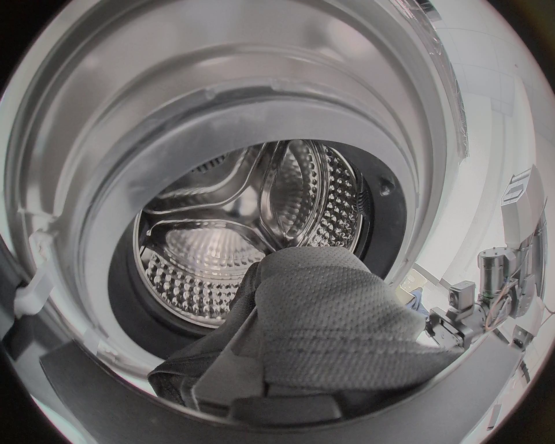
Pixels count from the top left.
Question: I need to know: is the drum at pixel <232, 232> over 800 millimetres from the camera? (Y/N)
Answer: N

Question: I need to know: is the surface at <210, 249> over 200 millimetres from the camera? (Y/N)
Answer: Y

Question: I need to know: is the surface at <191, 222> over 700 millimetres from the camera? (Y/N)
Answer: N

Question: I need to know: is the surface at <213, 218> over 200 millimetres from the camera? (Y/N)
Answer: Y

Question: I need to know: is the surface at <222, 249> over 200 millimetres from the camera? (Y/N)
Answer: Y

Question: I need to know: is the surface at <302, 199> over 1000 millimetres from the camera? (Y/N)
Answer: N

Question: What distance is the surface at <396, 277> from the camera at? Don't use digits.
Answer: Two hundred eight millimetres

